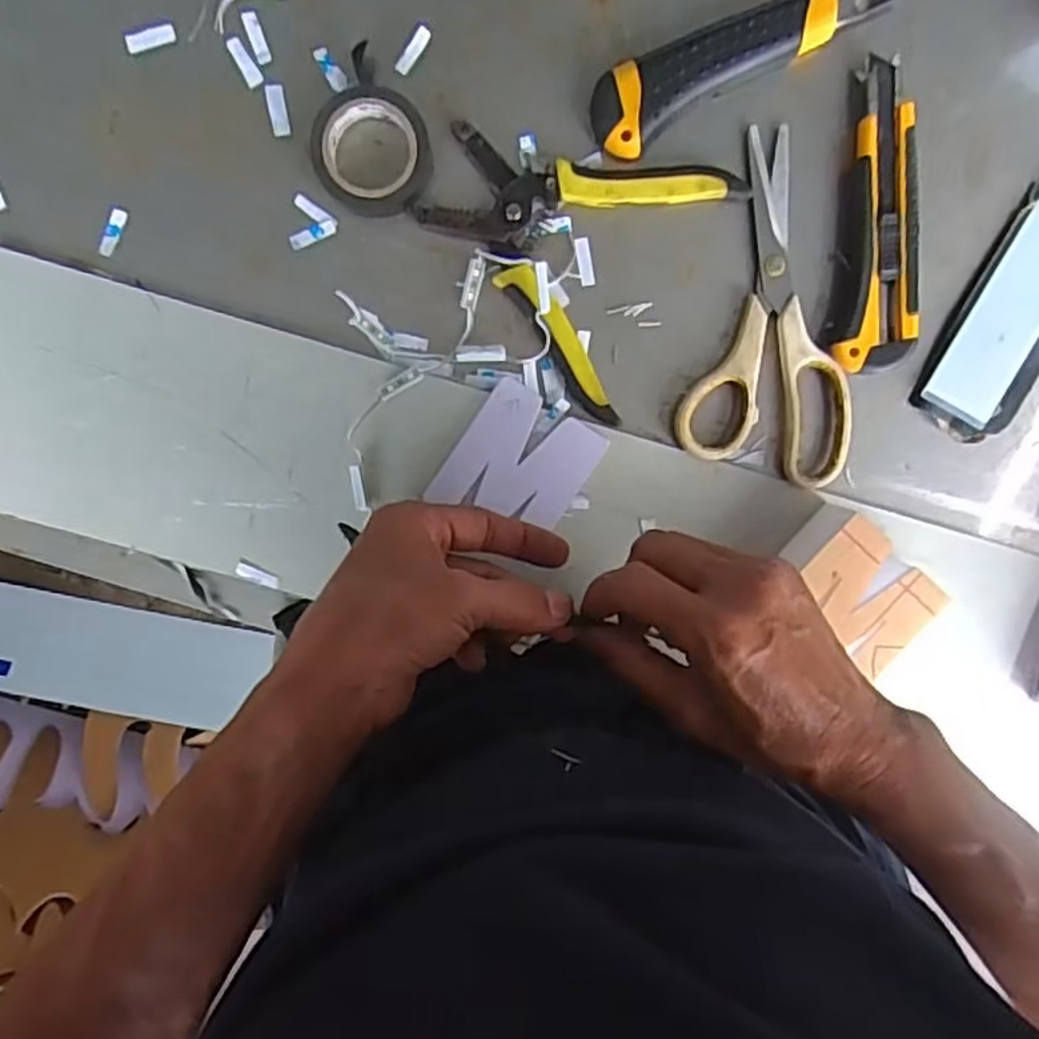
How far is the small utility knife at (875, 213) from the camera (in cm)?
43.3
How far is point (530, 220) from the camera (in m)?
0.419
